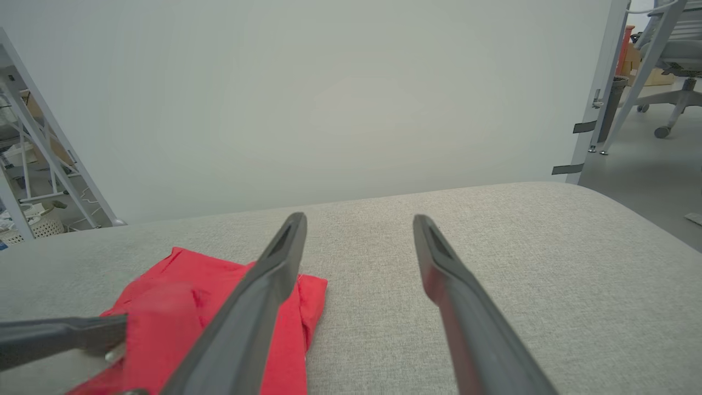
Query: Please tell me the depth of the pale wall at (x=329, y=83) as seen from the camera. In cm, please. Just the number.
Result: 52.6
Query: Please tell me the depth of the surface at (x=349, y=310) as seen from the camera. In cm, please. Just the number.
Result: 23.5
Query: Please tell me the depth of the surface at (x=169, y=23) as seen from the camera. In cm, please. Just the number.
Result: 49.8
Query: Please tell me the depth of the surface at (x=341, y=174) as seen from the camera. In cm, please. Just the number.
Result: 61.9
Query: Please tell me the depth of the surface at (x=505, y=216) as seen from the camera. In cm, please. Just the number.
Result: 33.6
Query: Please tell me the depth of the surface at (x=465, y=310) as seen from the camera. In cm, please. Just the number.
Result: 6.9
